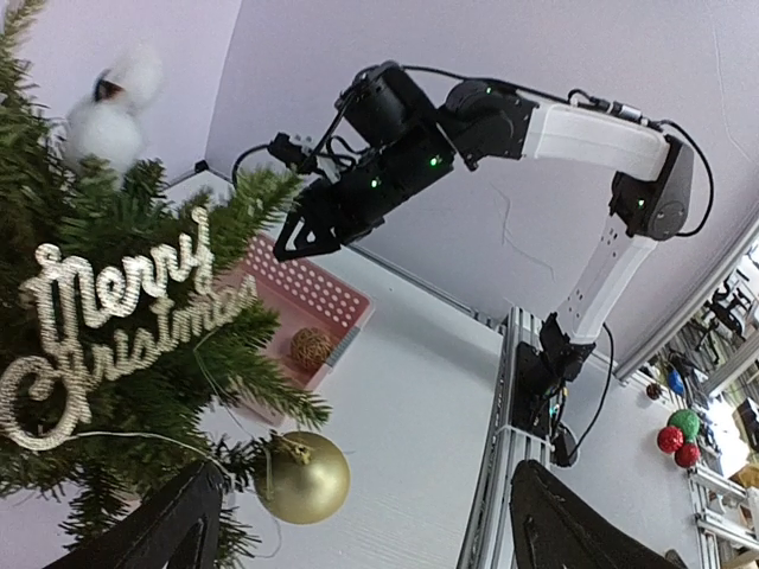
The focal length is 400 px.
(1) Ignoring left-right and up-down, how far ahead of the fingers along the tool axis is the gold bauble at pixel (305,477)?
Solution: 7.1 cm.
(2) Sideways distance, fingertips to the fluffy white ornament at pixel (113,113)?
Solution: 9.3 cm to the left.
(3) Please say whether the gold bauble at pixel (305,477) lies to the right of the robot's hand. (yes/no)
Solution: No.
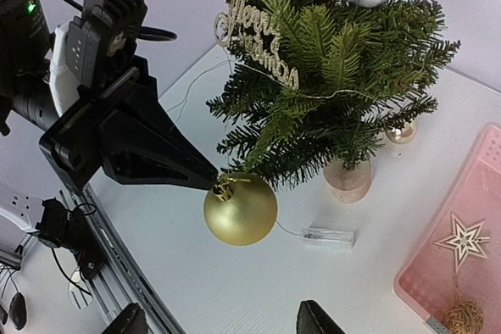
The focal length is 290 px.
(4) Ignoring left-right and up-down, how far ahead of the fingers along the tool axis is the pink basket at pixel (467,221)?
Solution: 19.1 cm.
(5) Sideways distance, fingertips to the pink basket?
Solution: 36.3 cm to the right.
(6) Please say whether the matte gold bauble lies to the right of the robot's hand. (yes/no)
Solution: Yes.
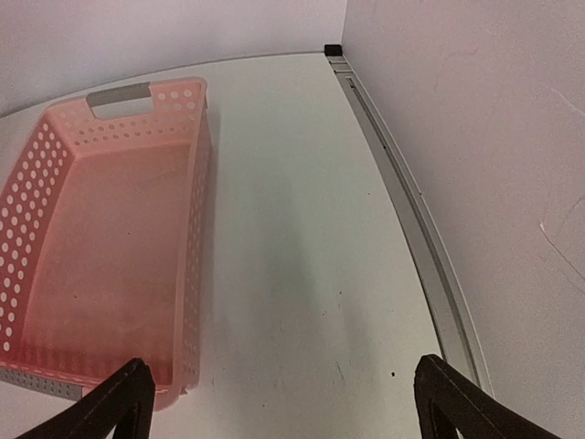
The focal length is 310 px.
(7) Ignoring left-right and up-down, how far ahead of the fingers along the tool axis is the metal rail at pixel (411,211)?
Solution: 23.5 cm.
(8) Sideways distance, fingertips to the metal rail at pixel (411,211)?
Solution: 14.1 cm to the right.
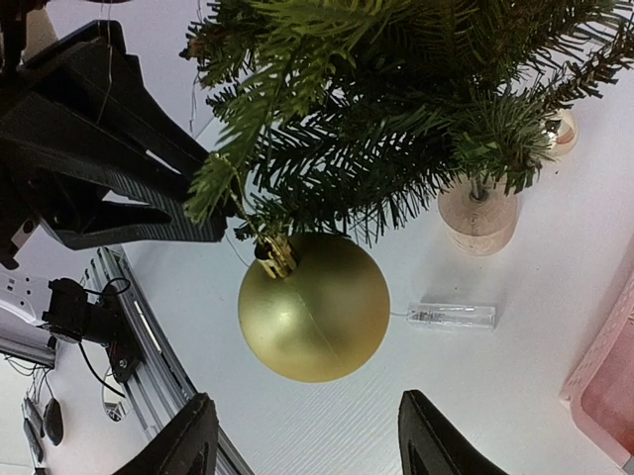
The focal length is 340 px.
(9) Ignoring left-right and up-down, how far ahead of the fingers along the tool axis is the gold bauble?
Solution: 2.6 cm.
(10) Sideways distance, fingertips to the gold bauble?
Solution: 0.3 cm to the right.
